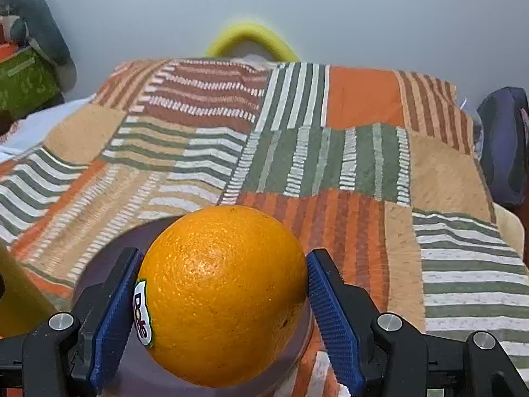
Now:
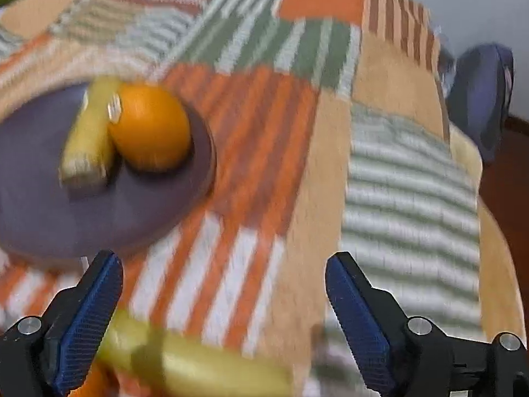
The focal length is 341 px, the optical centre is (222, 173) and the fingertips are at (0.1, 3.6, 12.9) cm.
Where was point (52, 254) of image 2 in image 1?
out of view
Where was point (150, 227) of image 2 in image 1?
[270, 370]
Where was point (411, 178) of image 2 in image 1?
[474, 274]
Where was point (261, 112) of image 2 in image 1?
[338, 235]
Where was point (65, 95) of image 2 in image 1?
[146, 236]
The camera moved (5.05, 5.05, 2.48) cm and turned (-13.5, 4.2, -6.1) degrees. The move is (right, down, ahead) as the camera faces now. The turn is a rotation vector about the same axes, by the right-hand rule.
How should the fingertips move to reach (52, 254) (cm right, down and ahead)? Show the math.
Same point in image 1: out of view, so can't triangulate
Estimated depth ≈ 19.0 cm
Right of the camera ≈ -10.6 cm
Down from the camera ≈ 5.1 cm
Offset = (right, down, depth) - fingertips = (-10.6, 5.1, 19.0) - (0.1, 3.6, 12.9) = (-10.7, 1.5, 6.1) cm
Would closing now pinch that exact spot? no
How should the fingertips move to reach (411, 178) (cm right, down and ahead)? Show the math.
Same point in image 1: (474, 274)
Lens distortion: too large to triangulate
Estimated depth ≈ 24.8 cm
Right of the camera ≈ 15.5 cm
Down from the camera ≈ 0.4 cm
Offset = (right, down, depth) - fingertips = (15.5, 0.4, 24.8) - (0.1, 3.6, 12.9) = (15.4, -3.2, 11.9) cm
Would closing now pinch that exact spot? no
